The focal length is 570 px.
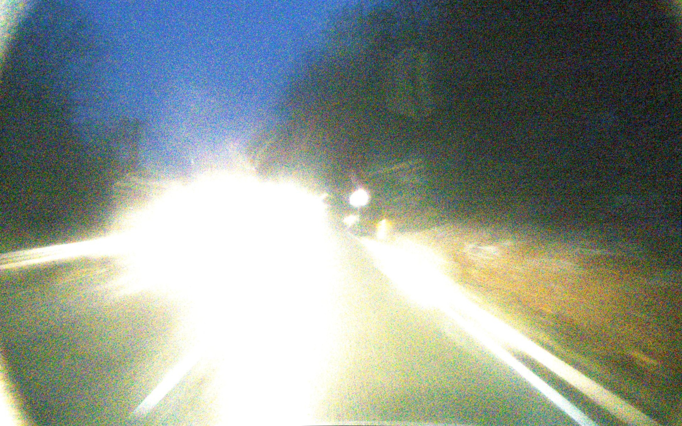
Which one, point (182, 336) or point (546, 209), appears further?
point (546, 209)

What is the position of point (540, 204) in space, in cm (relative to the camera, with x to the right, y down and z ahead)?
(578, -14, 1715)

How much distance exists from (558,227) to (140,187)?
73.2 feet

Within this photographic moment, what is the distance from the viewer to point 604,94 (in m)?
14.7

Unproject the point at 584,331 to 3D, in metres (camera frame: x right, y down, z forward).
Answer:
(2.93, 1.43, 7.06)

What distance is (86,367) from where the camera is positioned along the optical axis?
5784 mm

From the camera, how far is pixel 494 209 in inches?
888

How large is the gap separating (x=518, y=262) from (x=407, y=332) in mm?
5372

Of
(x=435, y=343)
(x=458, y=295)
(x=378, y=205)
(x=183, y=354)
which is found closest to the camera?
(x=183, y=354)

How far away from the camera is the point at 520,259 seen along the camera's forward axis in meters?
12.2

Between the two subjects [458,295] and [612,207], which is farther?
[612,207]

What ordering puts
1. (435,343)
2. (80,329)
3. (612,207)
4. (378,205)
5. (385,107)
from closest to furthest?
1. (435,343)
2. (80,329)
3. (612,207)
4. (385,107)
5. (378,205)

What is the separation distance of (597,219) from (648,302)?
4.88 m

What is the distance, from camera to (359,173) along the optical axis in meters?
53.2

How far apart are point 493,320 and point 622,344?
2111mm

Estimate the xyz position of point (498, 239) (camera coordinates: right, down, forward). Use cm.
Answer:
(415, 79, 1560)

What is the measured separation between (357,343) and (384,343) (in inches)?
13.3

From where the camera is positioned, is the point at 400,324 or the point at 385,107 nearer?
the point at 400,324

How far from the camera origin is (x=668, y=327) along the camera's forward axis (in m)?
5.94

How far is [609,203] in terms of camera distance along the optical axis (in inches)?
459

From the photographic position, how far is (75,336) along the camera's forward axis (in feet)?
23.2

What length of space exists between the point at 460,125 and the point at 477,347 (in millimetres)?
18905

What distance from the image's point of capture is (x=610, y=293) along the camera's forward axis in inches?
300
